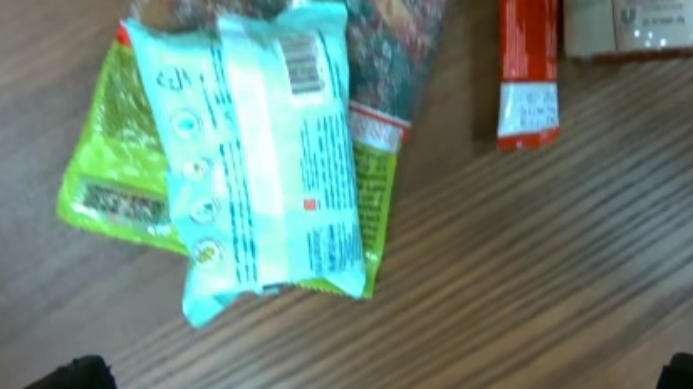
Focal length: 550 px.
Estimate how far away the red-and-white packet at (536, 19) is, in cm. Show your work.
True size ≈ 2.8 cm
Edge pixels: (500, 19), (557, 20)
Apparent size = √((557 − 500)² + (20 − 19)²) = 57 px
Distance = focal length × true size ÷ apparent size = 550 × 2.8 ÷ 57 = 27.0 cm
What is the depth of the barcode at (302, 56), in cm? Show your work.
True size ≈ 2.3 cm
Edge pixels: (297, 35), (311, 93)
Apparent size = √((311 − 297)² + (93 − 35)²) = 60 px
Distance = focal length × true size ÷ apparent size = 550 × 2.3 ÷ 60 = 21.1 cm
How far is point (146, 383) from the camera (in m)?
0.258
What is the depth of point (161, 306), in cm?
25.3
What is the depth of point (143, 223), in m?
0.238
